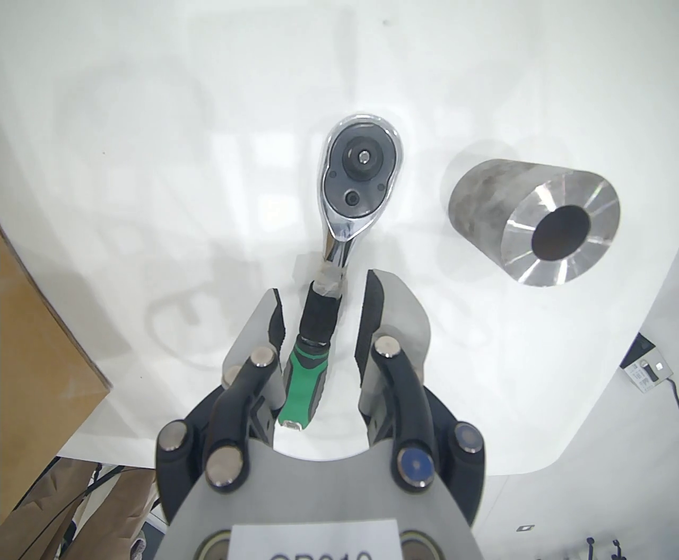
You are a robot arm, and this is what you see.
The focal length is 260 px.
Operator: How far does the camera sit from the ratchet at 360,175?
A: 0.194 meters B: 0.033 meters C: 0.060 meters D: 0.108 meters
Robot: D
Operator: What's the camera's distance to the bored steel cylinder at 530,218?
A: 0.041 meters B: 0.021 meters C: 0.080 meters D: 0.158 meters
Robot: C
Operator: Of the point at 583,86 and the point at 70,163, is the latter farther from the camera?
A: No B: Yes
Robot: B
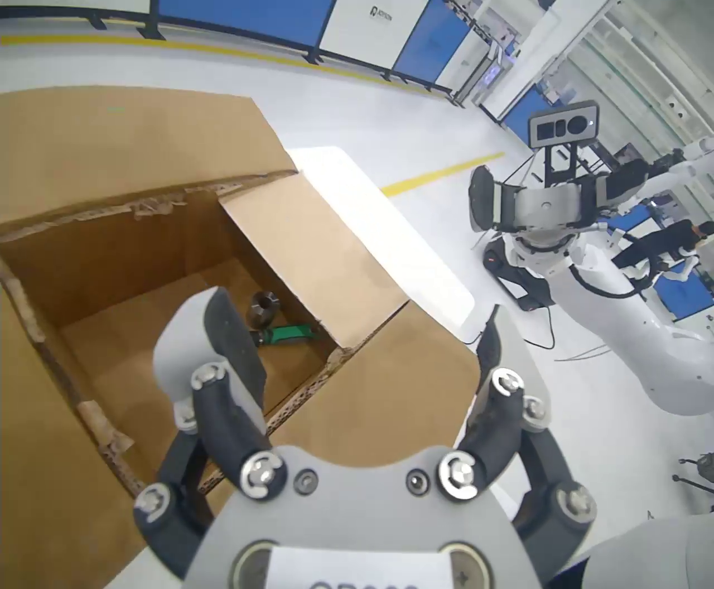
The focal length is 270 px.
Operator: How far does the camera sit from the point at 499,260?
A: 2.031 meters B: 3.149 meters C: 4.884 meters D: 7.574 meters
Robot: A
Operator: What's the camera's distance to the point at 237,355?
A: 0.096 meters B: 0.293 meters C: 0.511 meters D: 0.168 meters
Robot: A
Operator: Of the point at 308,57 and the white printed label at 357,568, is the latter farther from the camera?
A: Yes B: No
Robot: B
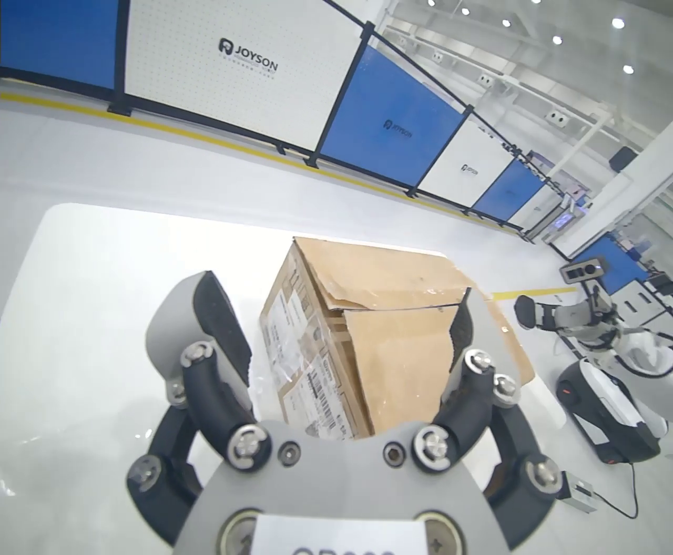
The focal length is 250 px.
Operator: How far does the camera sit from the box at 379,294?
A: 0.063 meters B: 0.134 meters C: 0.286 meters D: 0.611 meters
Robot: C
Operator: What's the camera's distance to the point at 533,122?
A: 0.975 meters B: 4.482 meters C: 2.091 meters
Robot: B
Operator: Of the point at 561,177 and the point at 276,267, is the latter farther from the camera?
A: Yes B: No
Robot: B
